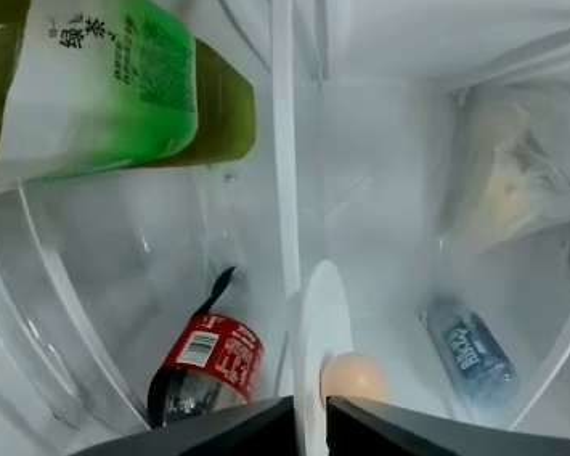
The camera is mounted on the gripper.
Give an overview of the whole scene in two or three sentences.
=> The view looks into a white space with a divider down the middle, possibly the inside of a fridge. On the left are a large bottle with a green and white label and a bottle with a red label, while on the right are a clear plastic bag and a small bottle-like item with a dark blue label. An egg sits near the dark gripper at the bottom.
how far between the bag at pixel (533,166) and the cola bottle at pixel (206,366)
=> 41.2 centimeters.
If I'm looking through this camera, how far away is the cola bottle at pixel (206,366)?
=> 20.6 centimeters.
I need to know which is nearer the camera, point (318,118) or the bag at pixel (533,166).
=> The bag at pixel (533,166).
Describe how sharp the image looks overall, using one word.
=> Soft
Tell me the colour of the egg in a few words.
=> Light orange-brown
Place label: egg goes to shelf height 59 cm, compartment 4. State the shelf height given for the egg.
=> The shelf height given for the egg is 59 cm.
